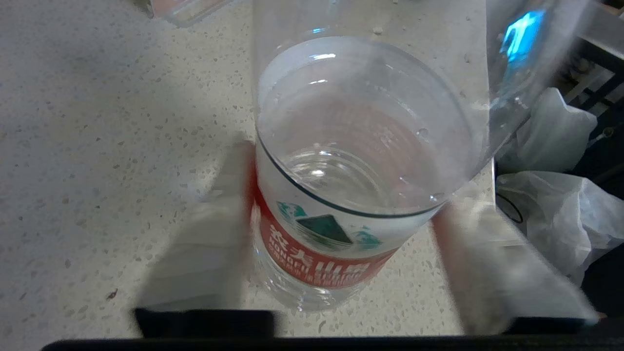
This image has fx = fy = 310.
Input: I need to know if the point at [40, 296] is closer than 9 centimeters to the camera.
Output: No.
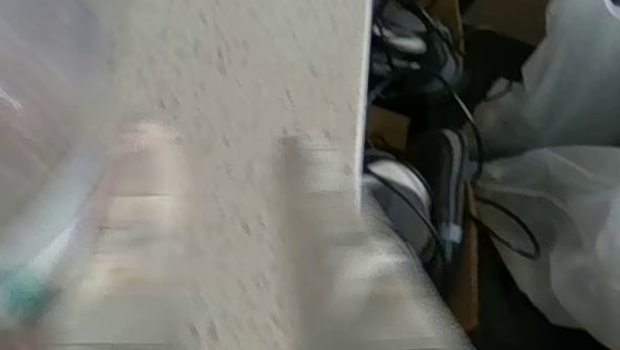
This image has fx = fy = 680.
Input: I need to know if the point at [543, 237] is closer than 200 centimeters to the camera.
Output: Yes.
